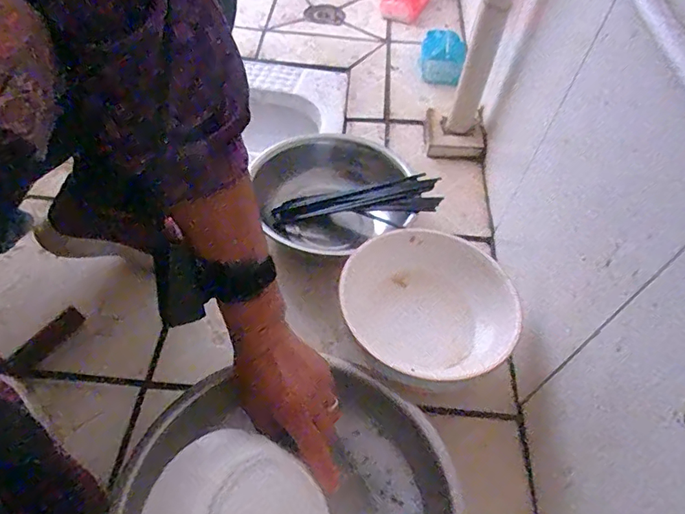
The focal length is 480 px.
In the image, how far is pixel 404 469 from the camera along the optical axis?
0.549 meters

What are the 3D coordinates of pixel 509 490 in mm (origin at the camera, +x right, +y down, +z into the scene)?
(198, 277, 574)

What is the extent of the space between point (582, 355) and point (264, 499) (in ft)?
1.148

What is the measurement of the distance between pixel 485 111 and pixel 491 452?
0.628 m

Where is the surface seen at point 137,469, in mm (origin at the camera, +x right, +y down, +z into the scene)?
(-207, 215, 490)

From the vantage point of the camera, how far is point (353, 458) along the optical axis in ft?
1.865

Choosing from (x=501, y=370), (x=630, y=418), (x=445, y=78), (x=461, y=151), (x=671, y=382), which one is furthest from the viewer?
(x=445, y=78)

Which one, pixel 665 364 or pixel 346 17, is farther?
pixel 346 17

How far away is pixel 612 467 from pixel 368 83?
911mm

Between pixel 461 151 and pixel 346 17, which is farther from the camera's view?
pixel 346 17

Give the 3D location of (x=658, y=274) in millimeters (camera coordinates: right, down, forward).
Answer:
(261, 14, 400)

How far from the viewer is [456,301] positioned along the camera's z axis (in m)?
0.640

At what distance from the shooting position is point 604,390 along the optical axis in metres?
0.462

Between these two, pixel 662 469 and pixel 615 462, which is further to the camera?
pixel 615 462

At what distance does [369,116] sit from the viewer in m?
1.051

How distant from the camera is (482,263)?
25.07 inches

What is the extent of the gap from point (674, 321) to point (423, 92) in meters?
0.807

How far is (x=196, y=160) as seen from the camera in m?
0.375

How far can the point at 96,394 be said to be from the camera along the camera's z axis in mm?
614

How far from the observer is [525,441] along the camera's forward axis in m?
0.604

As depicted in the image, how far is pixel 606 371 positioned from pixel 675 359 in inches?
3.63

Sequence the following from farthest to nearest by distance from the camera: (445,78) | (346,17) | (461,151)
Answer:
1. (346,17)
2. (445,78)
3. (461,151)

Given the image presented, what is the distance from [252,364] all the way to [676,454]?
34.2 centimetres
